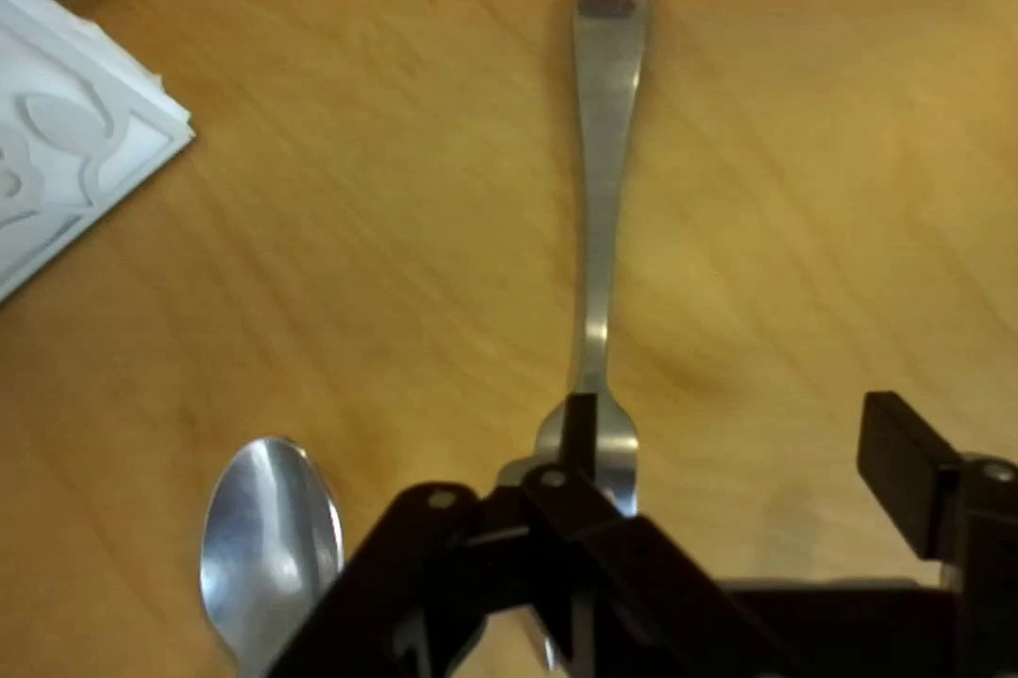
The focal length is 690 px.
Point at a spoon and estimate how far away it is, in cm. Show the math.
Pixel: (275, 540)
Edges: (209, 619), (317, 473)
Span in the image = √((317 - 209)² + (619 - 473)²) = 182 px
Physical span ≈ 4.9 cm
Distance from the camera = focal length · physical span / span in the image = 690 · 4.9 / 182 = 18.6 cm
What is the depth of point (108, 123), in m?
0.202
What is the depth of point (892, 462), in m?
0.151
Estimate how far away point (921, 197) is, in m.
0.199
